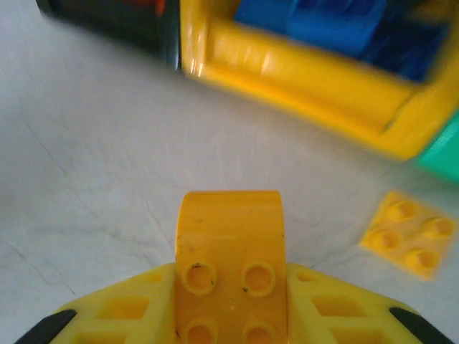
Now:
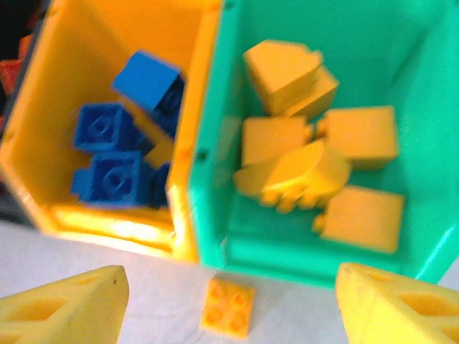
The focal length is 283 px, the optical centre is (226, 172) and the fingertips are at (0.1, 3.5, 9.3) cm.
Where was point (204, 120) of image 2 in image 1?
out of view
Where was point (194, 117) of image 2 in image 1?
out of view
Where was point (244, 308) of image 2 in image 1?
[445, 239]
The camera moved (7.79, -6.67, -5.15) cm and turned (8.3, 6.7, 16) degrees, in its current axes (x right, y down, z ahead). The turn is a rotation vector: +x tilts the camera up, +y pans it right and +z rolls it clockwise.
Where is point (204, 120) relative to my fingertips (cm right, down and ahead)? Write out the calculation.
Match in image 1: out of view, so can't triangulate
Depth ≈ 14.2 cm
Right of the camera = (x − centre x) × depth / focal length = (204 − 226) × 14.2 / 283 = -1.1 cm
Down from the camera = (y − centre y) × depth / focal length = (120 − 172) × 14.2 / 283 = -2.6 cm
From the fingertips = (right, down, depth) − fingertips = (-1.1, -2.6, 14.2) − (0.1, 3.5, 9.3) = (-1.2, -6.1, 4.9) cm
Between the fingers? no
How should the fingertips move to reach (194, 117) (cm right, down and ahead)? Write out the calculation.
Match in image 1: out of view, so can't triangulate
Depth ≈ 14.6 cm
Right of the camera = (x − centre x) × depth / focal length = (194 − 226) × 14.6 / 283 = -1.7 cm
Down from the camera = (y − centre y) × depth / focal length = (117 − 172) × 14.6 / 283 = -2.8 cm
From the fingertips = (right, down, depth) − fingertips = (-1.7, -2.8, 14.6) − (0.1, 3.5, 9.3) = (-1.8, -6.3, 5.3) cm
Between the fingers? no
